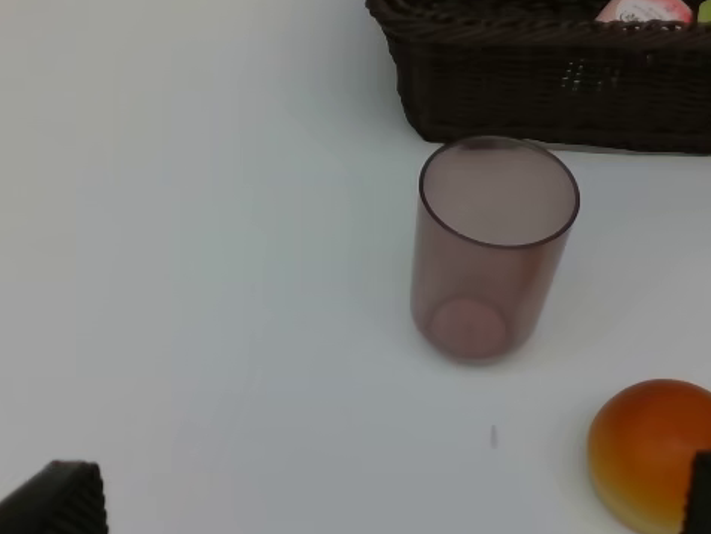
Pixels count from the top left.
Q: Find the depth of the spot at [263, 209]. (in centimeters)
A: 52.3 cm
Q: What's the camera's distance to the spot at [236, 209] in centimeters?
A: 52.2 cm
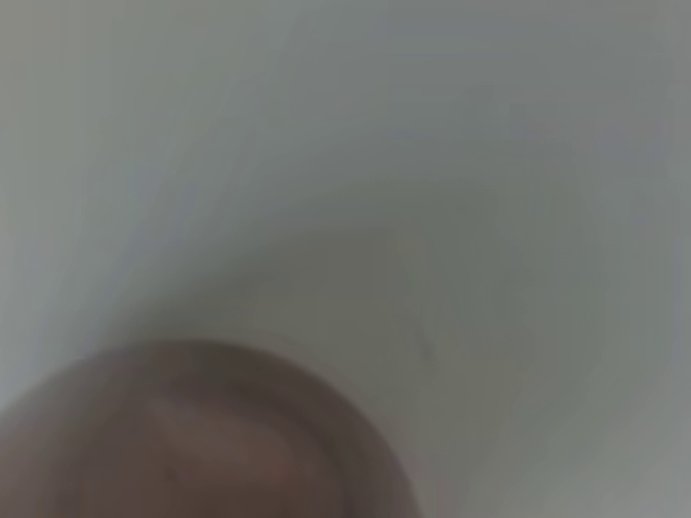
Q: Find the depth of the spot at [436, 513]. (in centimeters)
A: 17.6 cm
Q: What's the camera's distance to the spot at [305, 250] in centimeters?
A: 17.3 cm
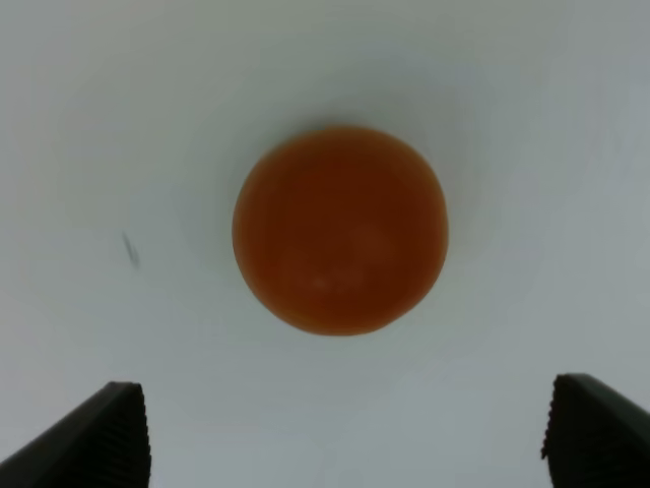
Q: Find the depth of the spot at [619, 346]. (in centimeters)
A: 23.1 cm
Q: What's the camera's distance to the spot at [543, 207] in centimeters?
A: 22.2 cm
